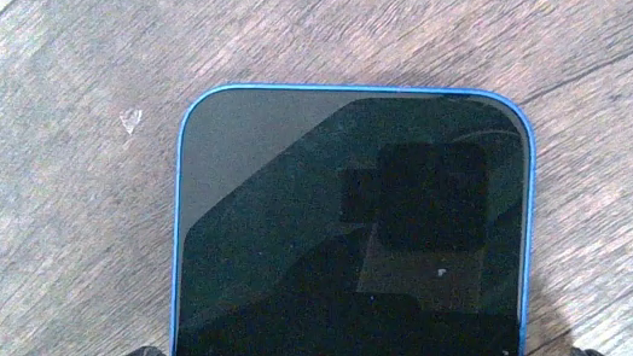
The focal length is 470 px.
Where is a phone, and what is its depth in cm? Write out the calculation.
Position in the image: (353, 220)
Opposite edges: (172, 290), (525, 297)
Apparent span = √((525 - 172)² + (297 - 290)²) = 353 px
Real span ≈ 7.2 cm
Depth = focal length × real span / apparent span = 470 × 7.2 / 353 = 9.6 cm
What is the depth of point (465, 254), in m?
0.094
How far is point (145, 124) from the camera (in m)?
0.105
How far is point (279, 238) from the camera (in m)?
0.096
